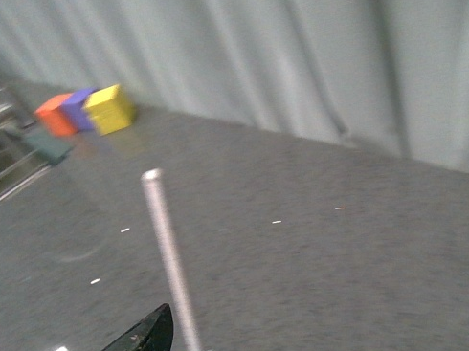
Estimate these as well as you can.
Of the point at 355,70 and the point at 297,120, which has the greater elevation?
the point at 355,70
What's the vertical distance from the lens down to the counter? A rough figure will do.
29 cm
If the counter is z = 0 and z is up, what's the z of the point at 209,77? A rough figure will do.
8 cm
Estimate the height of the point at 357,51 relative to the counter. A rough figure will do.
13 cm
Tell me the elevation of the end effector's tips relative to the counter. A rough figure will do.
20 cm
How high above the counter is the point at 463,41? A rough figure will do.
13 cm
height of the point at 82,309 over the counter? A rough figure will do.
0 cm
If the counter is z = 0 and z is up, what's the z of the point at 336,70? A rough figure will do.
11 cm
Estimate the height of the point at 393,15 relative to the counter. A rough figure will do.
15 cm
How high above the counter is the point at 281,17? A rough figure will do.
16 cm
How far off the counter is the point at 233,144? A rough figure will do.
0 cm
